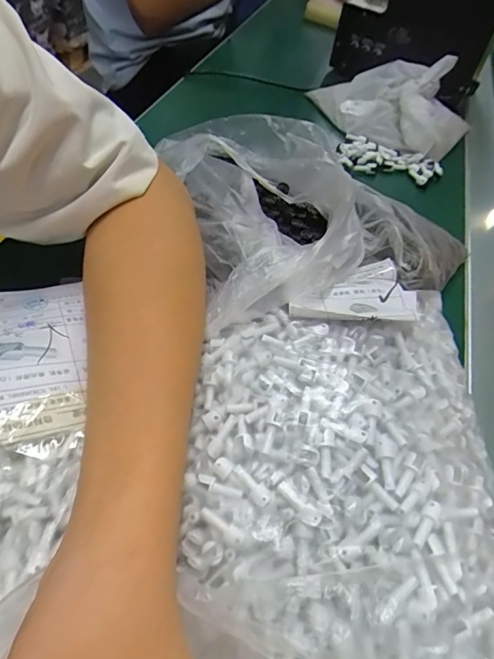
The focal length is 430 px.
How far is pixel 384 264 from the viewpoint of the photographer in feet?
0.958

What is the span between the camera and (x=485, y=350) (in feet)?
5.956

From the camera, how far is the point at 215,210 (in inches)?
12.88

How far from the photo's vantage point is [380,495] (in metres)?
0.201

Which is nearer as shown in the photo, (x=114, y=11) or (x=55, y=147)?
(x=55, y=147)

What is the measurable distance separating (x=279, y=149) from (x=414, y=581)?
30.2 cm

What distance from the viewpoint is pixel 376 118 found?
1.618 ft

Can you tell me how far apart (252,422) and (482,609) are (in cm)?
12.9

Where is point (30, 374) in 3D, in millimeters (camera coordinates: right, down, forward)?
(-115, 24, 228)

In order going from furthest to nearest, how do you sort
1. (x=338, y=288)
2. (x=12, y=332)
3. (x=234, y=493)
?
(x=338, y=288) → (x=12, y=332) → (x=234, y=493)

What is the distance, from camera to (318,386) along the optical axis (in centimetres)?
22.9

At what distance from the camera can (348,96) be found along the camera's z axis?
50.7cm

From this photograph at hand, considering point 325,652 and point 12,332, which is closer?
point 325,652

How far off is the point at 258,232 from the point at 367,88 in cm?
33.5

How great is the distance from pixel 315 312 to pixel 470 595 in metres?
0.152

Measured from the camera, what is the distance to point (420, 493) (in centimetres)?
20.5

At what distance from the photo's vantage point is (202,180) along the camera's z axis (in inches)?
13.45

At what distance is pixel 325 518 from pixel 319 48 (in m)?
0.665

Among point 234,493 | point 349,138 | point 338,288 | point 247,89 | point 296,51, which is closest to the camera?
point 234,493

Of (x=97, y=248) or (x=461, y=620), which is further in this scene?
(x=97, y=248)

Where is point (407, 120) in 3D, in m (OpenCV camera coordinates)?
(0.179, -0.233, 0.480)

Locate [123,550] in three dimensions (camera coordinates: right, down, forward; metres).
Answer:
(-0.041, 0.074, 0.144)
